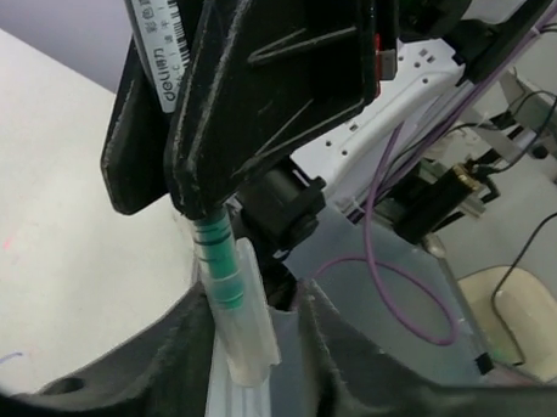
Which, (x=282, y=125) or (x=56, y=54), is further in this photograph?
(x=56, y=54)

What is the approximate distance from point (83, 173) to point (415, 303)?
1.827 feet

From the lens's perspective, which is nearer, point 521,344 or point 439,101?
point 439,101

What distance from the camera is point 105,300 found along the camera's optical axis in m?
0.419

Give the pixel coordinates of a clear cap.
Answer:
(243, 332)

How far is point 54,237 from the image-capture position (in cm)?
43.3

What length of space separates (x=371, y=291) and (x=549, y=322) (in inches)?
32.49

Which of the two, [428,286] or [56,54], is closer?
[56,54]

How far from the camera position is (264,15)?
0.112 m

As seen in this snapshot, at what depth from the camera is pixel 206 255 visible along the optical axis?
113mm

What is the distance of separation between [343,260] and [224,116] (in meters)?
0.666

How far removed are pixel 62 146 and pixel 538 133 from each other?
0.651 m

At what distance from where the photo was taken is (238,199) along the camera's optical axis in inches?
19.16

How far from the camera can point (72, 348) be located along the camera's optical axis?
1.208 ft

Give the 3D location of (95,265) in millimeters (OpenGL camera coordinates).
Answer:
(-169, -53, -440)

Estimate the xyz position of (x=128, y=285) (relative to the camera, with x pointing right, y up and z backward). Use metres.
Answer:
(-0.141, -0.072, -0.448)

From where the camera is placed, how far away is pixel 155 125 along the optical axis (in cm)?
10.0

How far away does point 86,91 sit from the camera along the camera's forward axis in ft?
2.100
